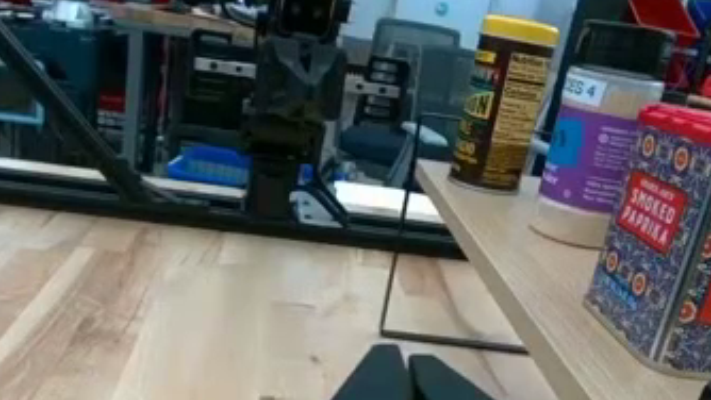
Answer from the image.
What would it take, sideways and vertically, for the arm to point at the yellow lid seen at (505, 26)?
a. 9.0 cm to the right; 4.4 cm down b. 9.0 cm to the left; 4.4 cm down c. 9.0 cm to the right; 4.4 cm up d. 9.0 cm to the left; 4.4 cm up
c.
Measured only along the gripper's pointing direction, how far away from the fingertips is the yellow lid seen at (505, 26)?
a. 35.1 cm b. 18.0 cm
a.
